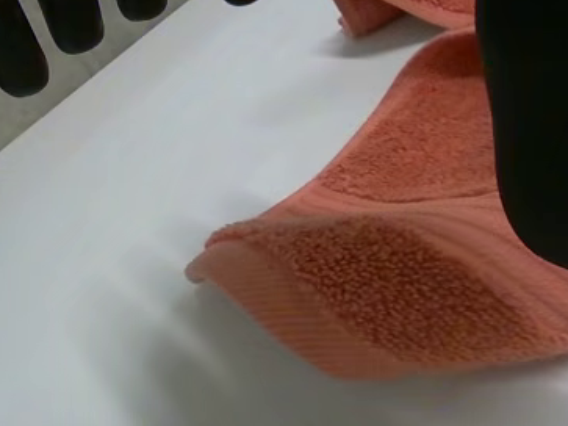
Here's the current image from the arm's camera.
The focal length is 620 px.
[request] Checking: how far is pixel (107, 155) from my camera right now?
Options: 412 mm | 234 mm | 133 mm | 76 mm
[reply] 412 mm
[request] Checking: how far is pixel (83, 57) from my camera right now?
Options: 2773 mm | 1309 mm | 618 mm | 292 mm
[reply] 618 mm
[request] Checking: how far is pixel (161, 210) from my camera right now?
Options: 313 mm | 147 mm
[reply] 313 mm
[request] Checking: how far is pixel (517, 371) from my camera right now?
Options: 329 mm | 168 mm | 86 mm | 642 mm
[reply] 168 mm
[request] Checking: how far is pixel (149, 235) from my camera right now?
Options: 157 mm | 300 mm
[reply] 300 mm
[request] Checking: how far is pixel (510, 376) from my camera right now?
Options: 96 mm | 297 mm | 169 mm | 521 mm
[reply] 169 mm
